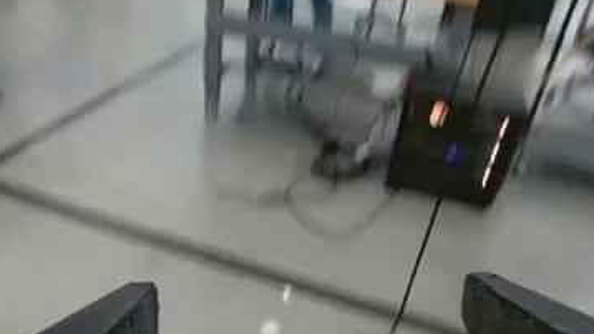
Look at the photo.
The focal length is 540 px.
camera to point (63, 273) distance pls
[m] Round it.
Roughly 1.73 metres.
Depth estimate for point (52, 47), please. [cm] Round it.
Roughly 354 centimetres.
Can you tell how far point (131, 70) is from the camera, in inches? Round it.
Roughly 132 inches.
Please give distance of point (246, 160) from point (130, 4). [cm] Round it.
Roughly 271 centimetres.
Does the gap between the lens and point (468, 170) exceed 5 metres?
No.
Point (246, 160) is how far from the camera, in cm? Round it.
Roughly 254 centimetres.
